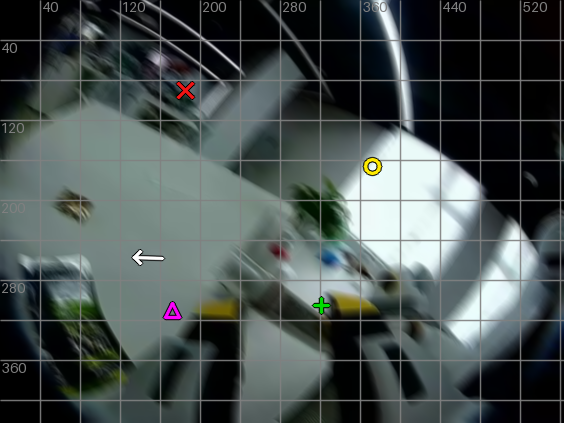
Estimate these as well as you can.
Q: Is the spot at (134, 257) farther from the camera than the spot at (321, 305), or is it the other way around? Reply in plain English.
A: The spot at (321, 305) sits farther back.
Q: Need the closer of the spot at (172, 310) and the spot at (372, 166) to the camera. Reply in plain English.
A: That would be the spot at (172, 310).
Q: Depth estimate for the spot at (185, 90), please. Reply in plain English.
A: It's about 3.80 m away.
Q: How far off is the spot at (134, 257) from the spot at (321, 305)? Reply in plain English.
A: Best guess: 0.50 m.
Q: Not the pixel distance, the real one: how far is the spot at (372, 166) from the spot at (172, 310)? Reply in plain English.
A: Somewhere around 2.86 m.
